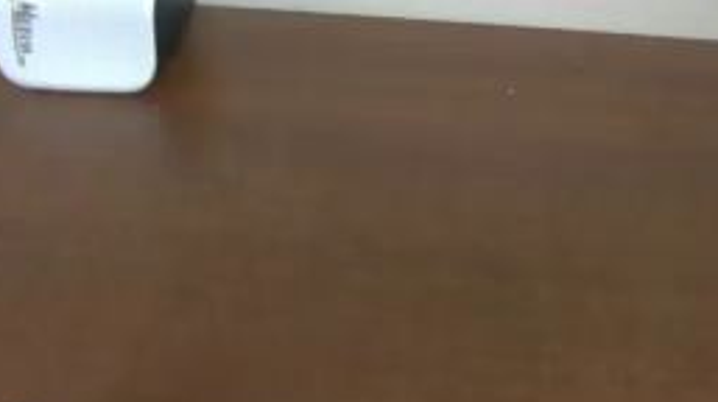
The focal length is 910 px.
> For this image, determine the depth of the surface at 590,378. Measure in cm. Roughly is fine. Return JSON.
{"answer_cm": 34}
> Now find how far the surface at 588,330 is from the surface at 406,333. Measure in cm. Roughly is fine. Return JSON.
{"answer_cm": 7}
> Which is farther from the spot the photo was taken from, the surface at 677,227 or the surface at 588,330? Return JSON.
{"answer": "surface at 677,227"}
> distance camera the surface at 43,355
Measure in cm. Roughly is fine. Return JSON.
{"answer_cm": 36}
> Tell me which of the surface at 680,99 and the surface at 501,358 sits nearer to the lens. Return JSON.
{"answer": "surface at 501,358"}
> How long would a straight line from the surface at 590,378 to the surface at 680,99 be, in cm? Roughly is fine. Return JSON.
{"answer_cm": 25}
> Say the depth of the surface at 406,333. Measure in cm. Roughly is fine. Return JSON.
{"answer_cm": 36}
> For the log: distance between the surface at 677,227 and the surface at 43,355, in cm? Roughly is fine. Return JSON.
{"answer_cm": 27}
